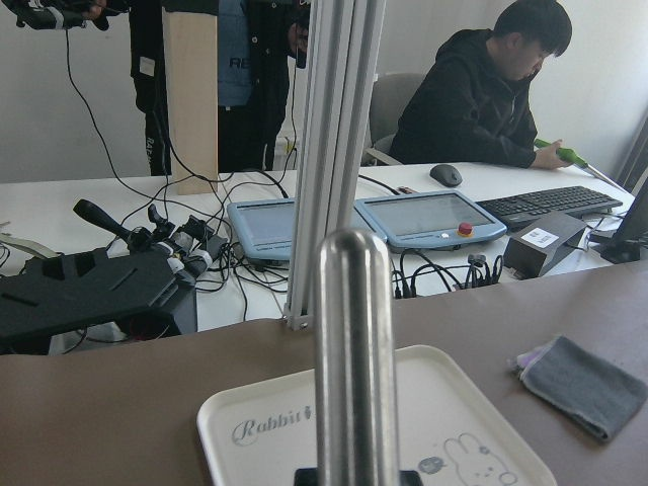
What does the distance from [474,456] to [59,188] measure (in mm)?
1024

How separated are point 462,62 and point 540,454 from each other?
1288mm

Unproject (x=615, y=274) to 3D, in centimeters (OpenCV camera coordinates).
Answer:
(50.3, 5.0, 81.3)

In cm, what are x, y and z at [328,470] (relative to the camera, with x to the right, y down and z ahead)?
(0.1, 4.6, 9.7)

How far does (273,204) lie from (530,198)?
0.701 meters

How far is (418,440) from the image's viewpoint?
0.483 metres

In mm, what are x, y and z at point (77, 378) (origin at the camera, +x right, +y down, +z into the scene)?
(-262, 140, 498)

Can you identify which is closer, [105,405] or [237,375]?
[105,405]

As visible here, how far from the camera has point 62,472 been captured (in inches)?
16.23

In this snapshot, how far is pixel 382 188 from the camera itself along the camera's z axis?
1255 millimetres

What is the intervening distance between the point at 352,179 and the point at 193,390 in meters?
0.283

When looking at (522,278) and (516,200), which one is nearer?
(522,278)

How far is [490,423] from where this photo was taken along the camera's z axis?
509 mm

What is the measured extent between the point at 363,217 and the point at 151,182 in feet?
1.726

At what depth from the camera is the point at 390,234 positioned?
38.84 inches

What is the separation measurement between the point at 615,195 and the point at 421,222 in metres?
0.731

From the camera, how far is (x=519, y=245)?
0.959m

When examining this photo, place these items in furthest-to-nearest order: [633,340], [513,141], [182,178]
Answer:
[513,141]
[182,178]
[633,340]

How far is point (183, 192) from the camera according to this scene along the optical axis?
1.102m

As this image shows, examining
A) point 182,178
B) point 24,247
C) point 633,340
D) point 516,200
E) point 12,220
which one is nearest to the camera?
point 633,340

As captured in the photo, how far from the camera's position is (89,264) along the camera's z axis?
0.655m

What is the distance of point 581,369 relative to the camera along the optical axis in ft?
1.933

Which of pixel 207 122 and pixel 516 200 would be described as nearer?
pixel 207 122
